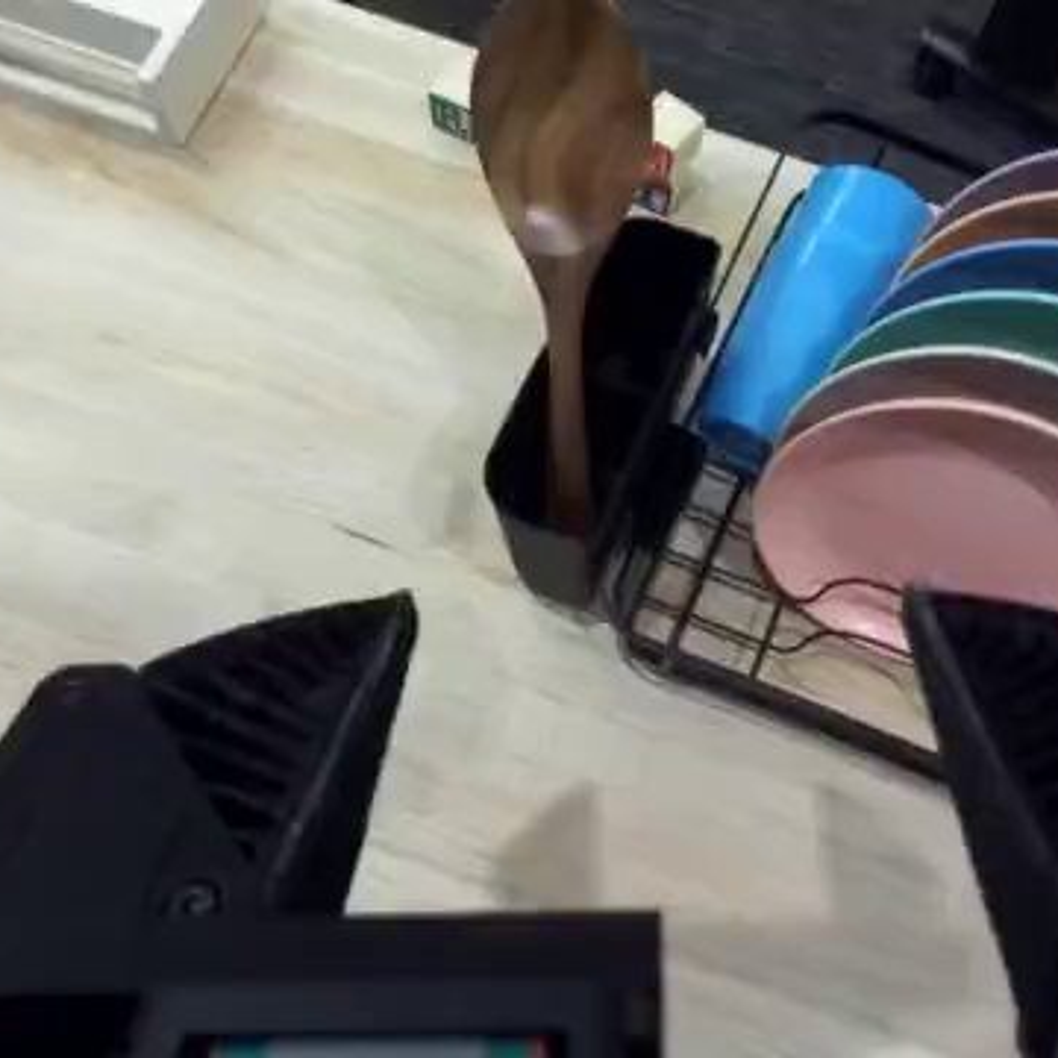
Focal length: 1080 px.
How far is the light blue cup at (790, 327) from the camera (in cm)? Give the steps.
Real size: about 16.2 cm
Edge pixels: (713, 448), (889, 174)
Apparent size = sqrt((889 - 713)^2 + (448 - 174)^2) = 326 px
Distance = focal length * real size / apparent size = 1080 * 16.2 / 326 = 53.7 cm
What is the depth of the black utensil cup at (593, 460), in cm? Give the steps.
Real size: about 17.4 cm
Edge pixels: (529, 590), (704, 240)
Apparent size = sqrt((704 - 529)^2 + (590 - 240)^2) = 391 px
Distance = focal length * real size / apparent size = 1080 * 17.4 / 391 = 48.1 cm
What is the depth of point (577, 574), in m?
0.452
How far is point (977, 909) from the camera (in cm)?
50.1
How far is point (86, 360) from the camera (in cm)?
55.7
